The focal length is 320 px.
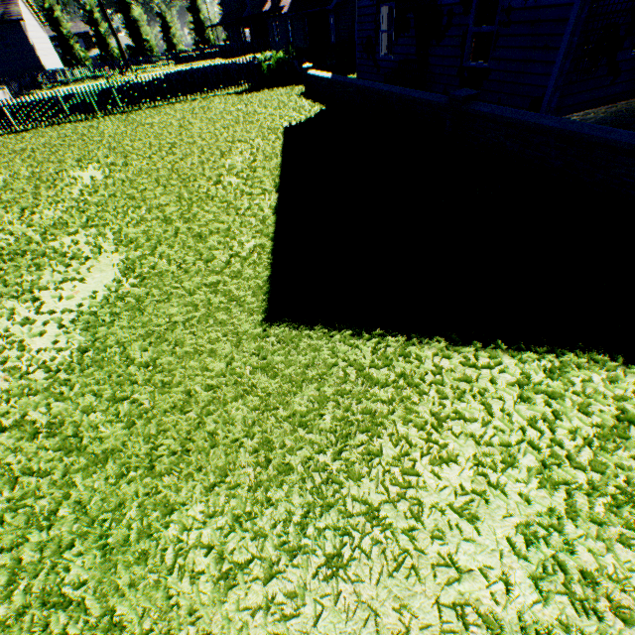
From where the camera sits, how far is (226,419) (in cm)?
280

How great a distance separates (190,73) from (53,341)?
18.5m

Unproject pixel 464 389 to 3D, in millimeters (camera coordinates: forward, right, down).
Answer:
(2762, 1282, 626)

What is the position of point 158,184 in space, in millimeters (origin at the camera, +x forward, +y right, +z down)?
(7590, -3807, -3190)

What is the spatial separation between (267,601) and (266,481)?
669 mm

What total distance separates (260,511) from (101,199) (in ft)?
25.8

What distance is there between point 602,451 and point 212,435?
301cm

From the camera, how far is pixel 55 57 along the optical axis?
45312 mm

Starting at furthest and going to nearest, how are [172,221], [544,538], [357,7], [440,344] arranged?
[357,7], [172,221], [440,344], [544,538]

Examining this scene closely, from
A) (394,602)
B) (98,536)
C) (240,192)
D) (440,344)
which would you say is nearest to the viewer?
(394,602)

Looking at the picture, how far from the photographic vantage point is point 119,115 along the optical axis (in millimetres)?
15523

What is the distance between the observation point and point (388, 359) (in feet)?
9.95

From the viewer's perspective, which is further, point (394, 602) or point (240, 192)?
point (240, 192)

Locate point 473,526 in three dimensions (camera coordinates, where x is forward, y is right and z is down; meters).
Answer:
(2.08, 1.02, 1.37)

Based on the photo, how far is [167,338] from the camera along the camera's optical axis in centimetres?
361

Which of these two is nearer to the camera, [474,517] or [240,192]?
[474,517]

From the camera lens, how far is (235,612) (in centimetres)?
187

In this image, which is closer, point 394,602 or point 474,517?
point 394,602

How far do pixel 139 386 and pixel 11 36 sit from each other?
59.6 m

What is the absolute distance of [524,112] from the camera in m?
5.70

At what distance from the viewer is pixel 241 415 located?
9.23 feet

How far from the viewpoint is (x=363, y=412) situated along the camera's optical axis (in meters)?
2.72

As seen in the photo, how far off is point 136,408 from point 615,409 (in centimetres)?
415
